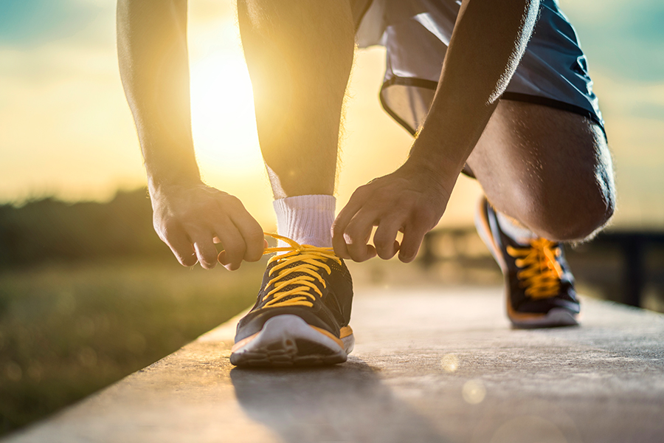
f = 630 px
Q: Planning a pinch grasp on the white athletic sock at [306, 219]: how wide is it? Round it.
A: 0.07 metres
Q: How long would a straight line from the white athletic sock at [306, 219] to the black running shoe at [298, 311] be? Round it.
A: 0.16 metres
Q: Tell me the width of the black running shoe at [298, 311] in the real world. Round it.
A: 0.11 metres
